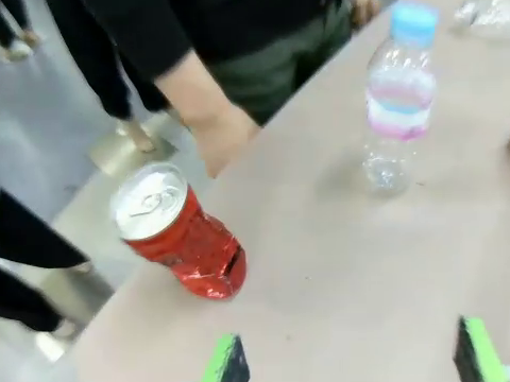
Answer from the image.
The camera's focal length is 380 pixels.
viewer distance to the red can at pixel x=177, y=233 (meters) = 0.21
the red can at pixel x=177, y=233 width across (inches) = 2
